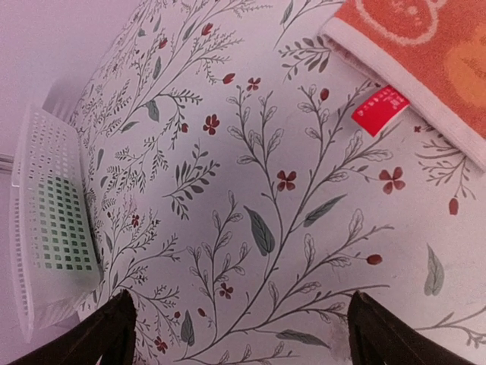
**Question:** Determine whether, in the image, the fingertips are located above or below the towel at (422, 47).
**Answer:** Below.

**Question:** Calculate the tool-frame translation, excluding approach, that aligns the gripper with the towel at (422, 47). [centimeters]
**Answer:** Right: 9.4 cm; up: 10.6 cm.

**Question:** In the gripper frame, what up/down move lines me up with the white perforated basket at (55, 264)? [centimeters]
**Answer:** Down: 9.1 cm.

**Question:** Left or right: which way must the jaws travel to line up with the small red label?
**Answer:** Right.

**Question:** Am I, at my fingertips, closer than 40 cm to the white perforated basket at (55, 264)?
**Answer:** Yes.

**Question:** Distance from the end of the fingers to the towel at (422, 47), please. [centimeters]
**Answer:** Approximately 15.3 cm.

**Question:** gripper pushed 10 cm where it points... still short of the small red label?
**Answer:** No.

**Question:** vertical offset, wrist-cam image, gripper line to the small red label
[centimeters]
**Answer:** Up: 7.4 cm.

